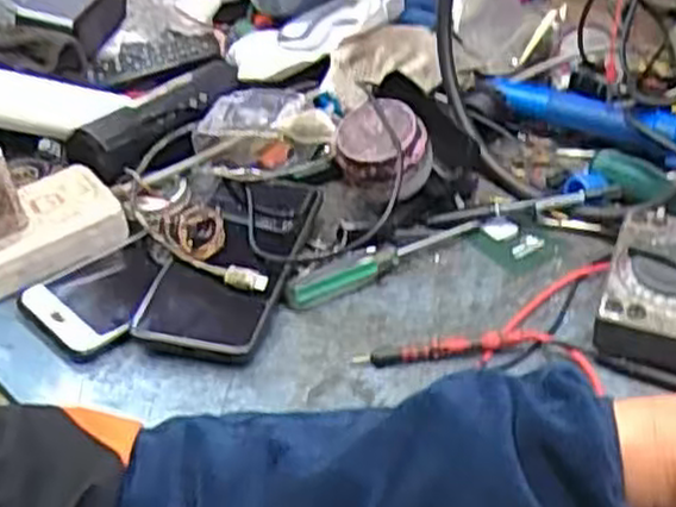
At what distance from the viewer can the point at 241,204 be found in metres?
0.647

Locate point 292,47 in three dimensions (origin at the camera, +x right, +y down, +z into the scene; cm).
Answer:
(-3.5, -16.4, 71.5)

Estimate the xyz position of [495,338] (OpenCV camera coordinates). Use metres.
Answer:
(0.093, 0.050, 0.518)

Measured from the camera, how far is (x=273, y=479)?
363 mm

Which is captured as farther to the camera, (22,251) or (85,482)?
(22,251)

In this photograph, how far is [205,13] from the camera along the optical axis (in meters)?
0.860

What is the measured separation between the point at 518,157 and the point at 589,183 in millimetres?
80

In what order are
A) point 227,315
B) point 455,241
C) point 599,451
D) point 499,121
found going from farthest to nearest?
point 499,121, point 455,241, point 227,315, point 599,451

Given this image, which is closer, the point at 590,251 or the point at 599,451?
the point at 599,451

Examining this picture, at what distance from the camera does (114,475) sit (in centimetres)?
36.5

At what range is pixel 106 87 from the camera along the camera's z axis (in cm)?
74.9

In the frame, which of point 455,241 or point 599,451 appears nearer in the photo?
point 599,451

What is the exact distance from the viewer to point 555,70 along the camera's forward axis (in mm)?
754

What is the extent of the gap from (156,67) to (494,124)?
0.295 m

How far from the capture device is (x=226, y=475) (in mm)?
369

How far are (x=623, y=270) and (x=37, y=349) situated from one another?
353 millimetres

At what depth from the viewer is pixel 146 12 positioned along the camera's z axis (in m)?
0.820

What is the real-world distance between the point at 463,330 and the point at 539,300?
0.199ft

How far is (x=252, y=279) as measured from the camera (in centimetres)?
56.0

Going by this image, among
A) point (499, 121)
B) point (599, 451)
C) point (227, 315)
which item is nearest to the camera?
point (599, 451)

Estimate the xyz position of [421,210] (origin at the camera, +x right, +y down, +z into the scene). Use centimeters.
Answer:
(6.0, -3.1, 63.6)

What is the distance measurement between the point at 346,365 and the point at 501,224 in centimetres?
17.1

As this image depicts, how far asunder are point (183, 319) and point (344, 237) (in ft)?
0.379
